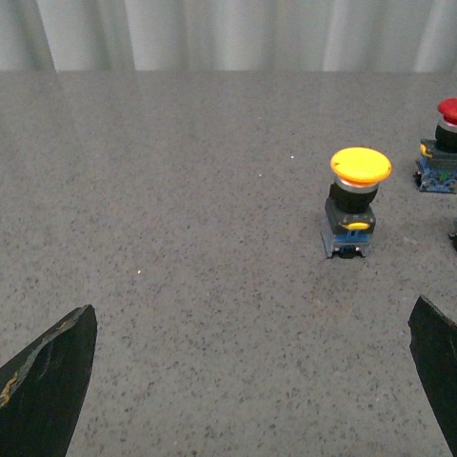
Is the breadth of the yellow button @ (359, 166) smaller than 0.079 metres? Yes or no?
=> Yes.
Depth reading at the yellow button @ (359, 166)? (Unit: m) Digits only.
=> 0.25
